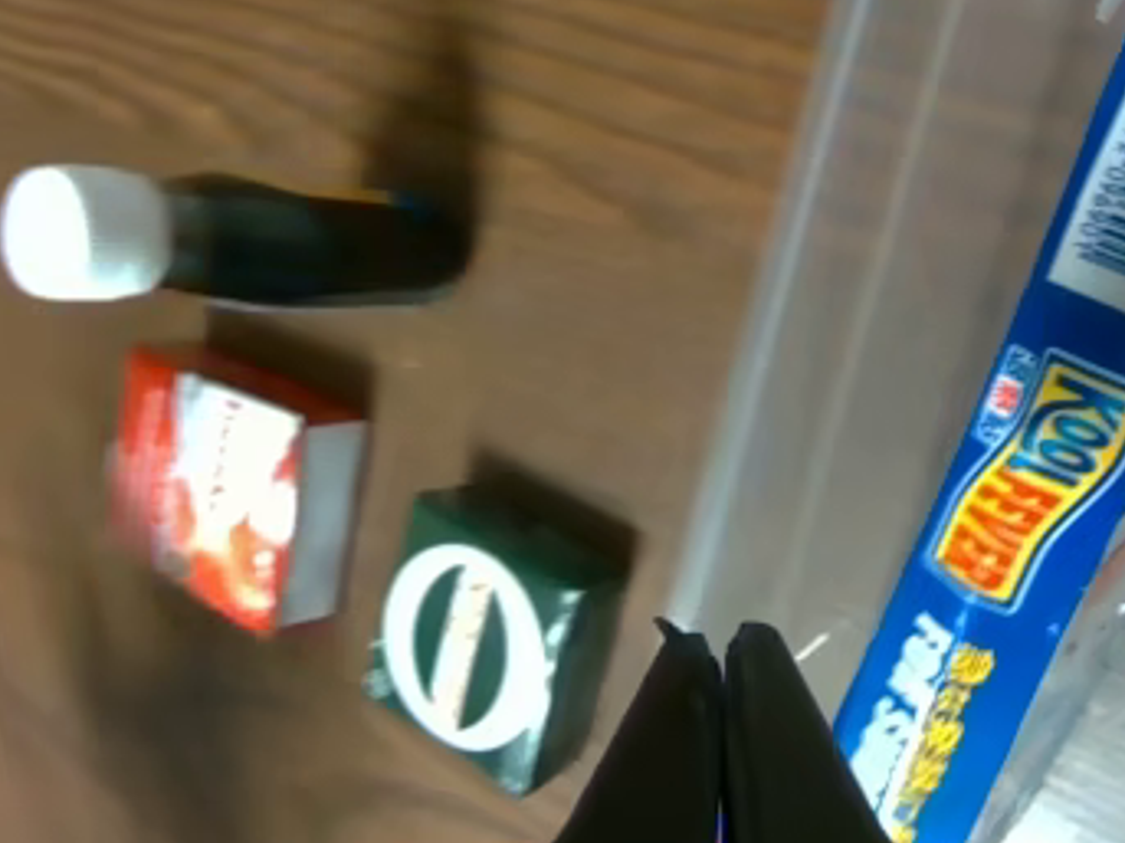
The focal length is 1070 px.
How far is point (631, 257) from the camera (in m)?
0.289
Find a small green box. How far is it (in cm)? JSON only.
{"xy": [500, 621], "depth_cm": 28.3}
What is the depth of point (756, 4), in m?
0.269
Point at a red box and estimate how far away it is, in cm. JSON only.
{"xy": [237, 444], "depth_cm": 32.0}
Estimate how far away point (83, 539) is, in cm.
41.5
